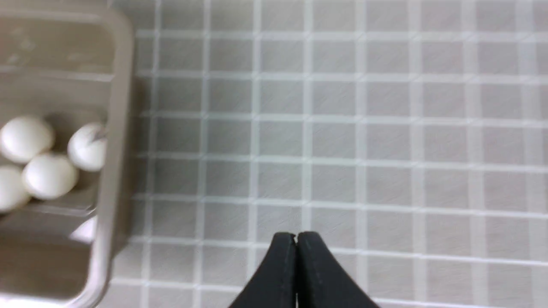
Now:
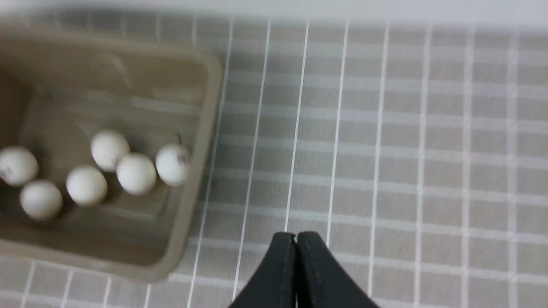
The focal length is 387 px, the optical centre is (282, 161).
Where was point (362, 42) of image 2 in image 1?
out of view
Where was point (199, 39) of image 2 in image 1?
out of view
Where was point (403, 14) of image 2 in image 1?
out of view
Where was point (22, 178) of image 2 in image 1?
out of view
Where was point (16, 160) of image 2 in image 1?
out of view
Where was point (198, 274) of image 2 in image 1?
[152, 278]
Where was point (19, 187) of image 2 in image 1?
out of view
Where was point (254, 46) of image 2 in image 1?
out of view
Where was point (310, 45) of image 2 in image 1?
out of view
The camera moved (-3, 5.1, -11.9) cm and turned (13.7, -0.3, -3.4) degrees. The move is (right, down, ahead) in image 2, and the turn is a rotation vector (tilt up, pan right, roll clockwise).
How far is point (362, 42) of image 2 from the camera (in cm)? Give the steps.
Same point in image 1: out of view, so can't triangulate
Depth ≈ 49.4 cm
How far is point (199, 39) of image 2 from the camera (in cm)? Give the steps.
Same point in image 1: out of view, so can't triangulate
Depth ≈ 52.0 cm
